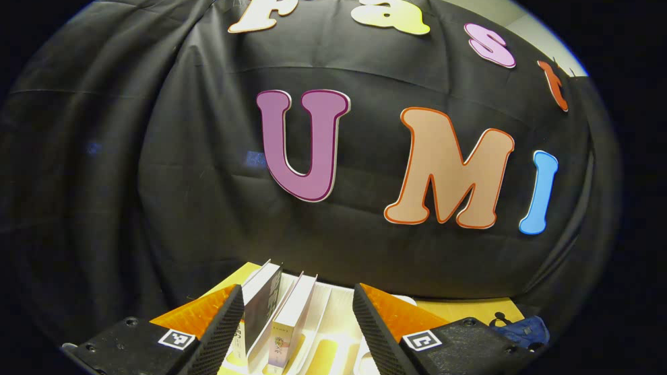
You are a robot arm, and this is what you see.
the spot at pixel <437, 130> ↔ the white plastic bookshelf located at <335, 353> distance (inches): 24.0
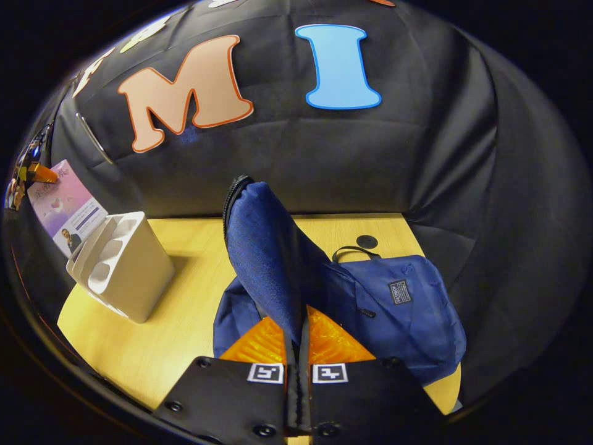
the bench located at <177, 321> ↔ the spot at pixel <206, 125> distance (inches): 19.8
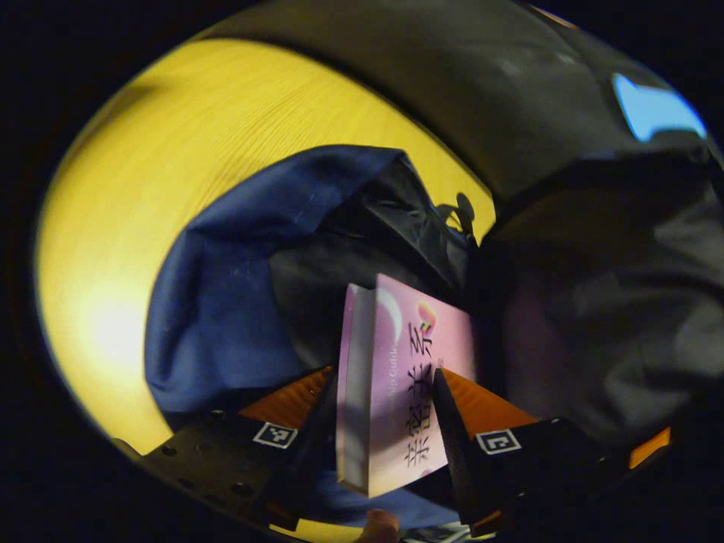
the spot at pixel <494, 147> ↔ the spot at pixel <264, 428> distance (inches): 17.6
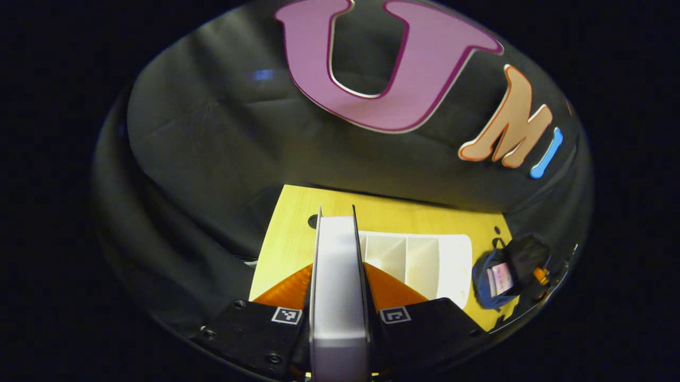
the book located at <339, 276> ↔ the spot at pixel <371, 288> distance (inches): 1.1
